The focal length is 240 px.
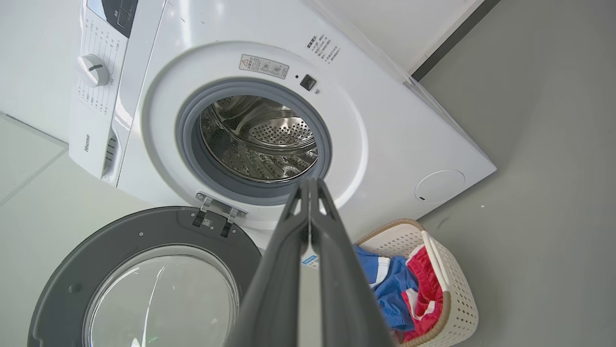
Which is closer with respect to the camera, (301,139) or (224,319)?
(224,319)

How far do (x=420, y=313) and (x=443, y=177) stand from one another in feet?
0.94

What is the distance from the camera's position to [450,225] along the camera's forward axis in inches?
23.03

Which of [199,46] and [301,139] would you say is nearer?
[199,46]

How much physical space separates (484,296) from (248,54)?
63.5cm

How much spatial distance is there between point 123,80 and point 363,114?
439mm

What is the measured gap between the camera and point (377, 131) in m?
0.46

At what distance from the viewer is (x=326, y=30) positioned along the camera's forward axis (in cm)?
35.4

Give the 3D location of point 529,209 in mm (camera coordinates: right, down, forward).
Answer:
(448, 79, 458)

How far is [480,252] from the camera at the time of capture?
1.640ft

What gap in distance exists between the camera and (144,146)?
51.0 centimetres

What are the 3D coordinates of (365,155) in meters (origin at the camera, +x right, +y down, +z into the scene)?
(0.127, -0.031, 0.505)

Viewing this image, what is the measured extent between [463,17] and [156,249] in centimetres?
118.1

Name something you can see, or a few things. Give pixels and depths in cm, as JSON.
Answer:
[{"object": "white washing machine", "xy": [385, 125], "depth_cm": 45.3}, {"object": "white laundry basket", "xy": [457, 298], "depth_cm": 39.4}]

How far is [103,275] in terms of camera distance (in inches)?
18.53

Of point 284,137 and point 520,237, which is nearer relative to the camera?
point 520,237

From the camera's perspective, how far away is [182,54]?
1.266ft

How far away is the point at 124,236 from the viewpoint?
508 mm
